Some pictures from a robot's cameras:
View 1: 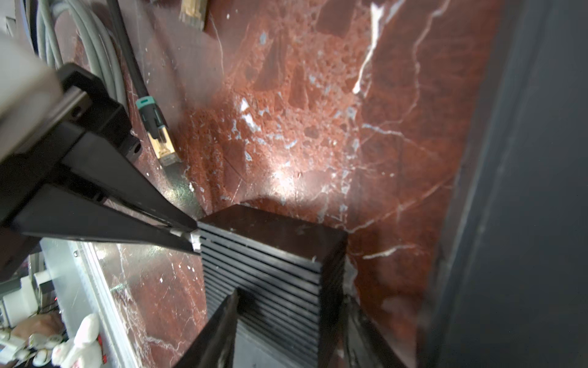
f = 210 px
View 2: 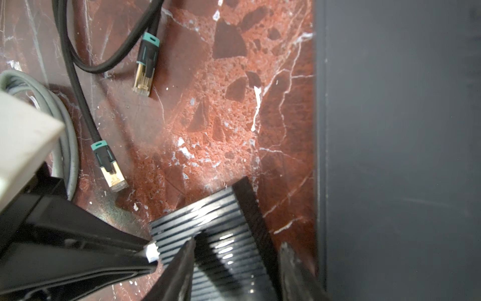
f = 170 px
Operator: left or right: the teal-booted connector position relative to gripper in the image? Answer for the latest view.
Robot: left
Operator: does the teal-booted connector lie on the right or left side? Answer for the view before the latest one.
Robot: left
